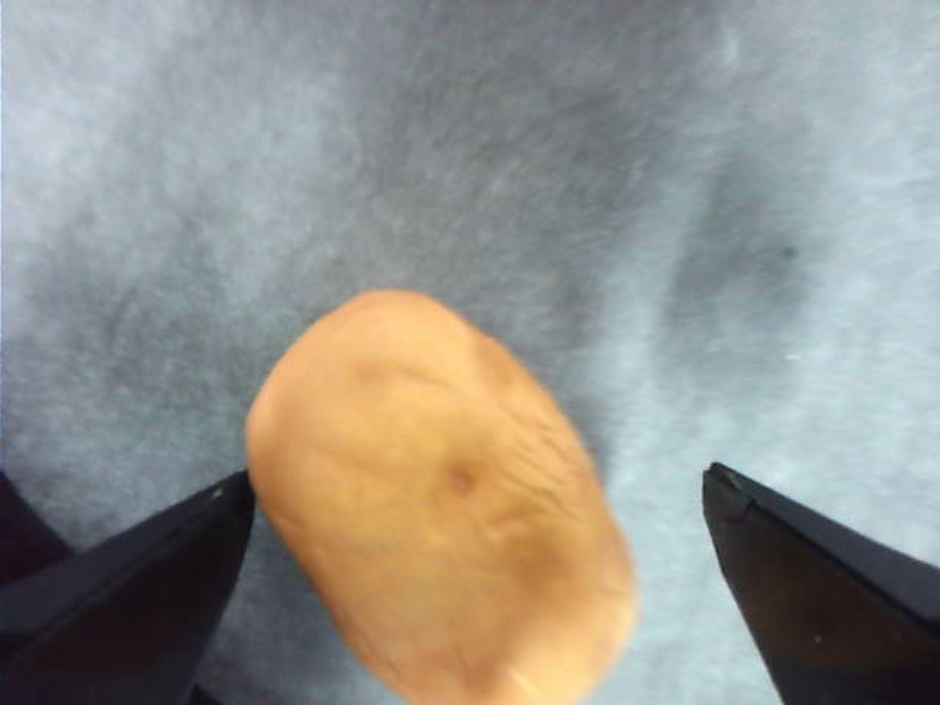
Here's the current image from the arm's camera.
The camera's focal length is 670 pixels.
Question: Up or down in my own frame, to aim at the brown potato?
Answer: To line up on the brown potato, the camera view shows the gripper should go up.

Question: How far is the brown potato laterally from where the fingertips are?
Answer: To be in line with the brown potato, the fingertips should slide 9 mm left.

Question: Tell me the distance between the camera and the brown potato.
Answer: The distance from the camera to the brown potato comes out to 111 mm.

